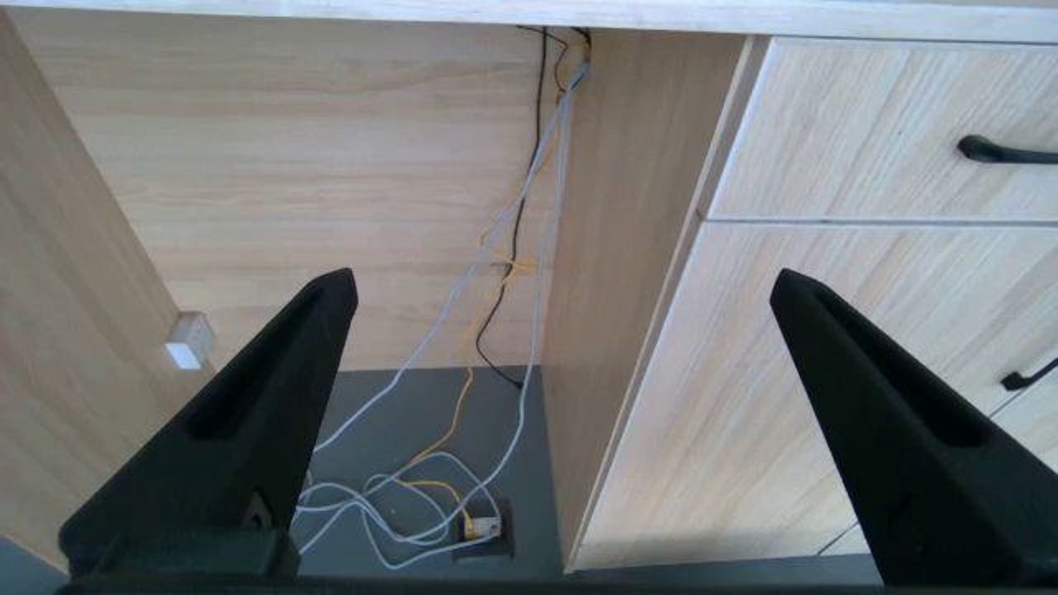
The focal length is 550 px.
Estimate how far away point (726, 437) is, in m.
0.631
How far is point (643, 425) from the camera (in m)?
0.598
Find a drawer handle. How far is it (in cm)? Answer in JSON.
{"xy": [982, 151], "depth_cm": 35.9}
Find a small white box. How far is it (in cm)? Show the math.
Location: (189, 344)
Endpoints: (178, 364), (203, 314)
Span in pixels = sqrt((203 - 178)^2 + (364 - 314)^2) = 56 px
Physical span ≈ 10.5 cm
Depth = focal length * physical span / span in pixels = 550 * 10.5 / 56 = 103.1 cm
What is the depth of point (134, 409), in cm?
93.6
